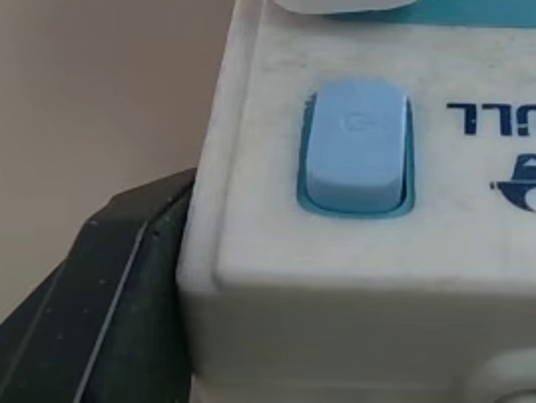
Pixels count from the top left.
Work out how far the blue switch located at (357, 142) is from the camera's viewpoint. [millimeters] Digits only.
89
